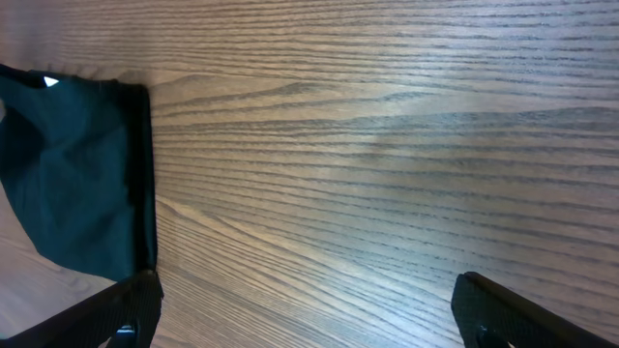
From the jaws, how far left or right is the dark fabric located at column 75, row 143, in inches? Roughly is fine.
left: 10 in
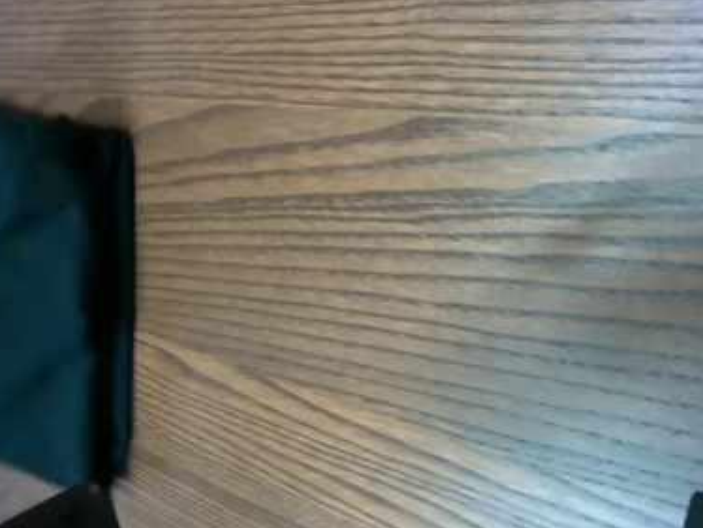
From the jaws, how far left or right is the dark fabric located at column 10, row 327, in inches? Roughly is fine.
left: 9 in
